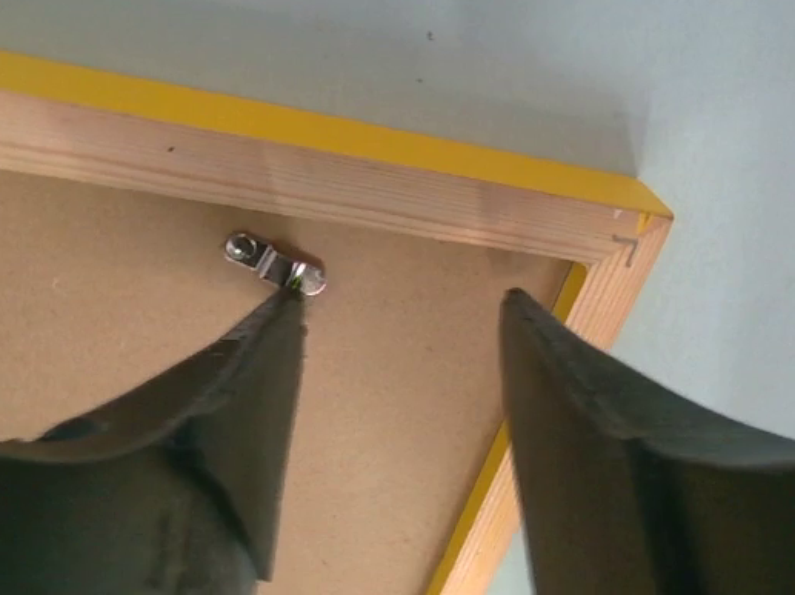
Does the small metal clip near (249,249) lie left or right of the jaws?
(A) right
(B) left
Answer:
(B)
